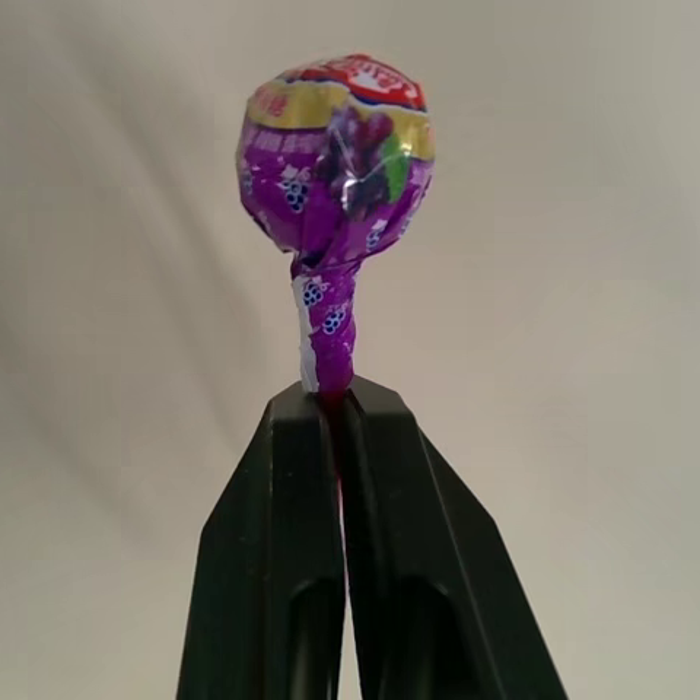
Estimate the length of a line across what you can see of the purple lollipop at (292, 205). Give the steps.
Real size ≈ 2.2 cm
Endpoints: (239, 184), (391, 245)
Apparent size = √((391 - 239)² + (245 - 184)²) = 164 px
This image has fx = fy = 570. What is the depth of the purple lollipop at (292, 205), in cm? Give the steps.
Depth = focal length × real size / apparent size = 570 × 2.2 / 164 = 7.6 cm
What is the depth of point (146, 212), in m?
0.146
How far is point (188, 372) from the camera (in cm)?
13.8
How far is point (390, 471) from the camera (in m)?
0.069
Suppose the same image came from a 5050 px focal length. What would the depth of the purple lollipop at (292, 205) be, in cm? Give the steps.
Depth = focal length × real size / apparent size = 5050 × 2.2 / 164 = 67.7 cm
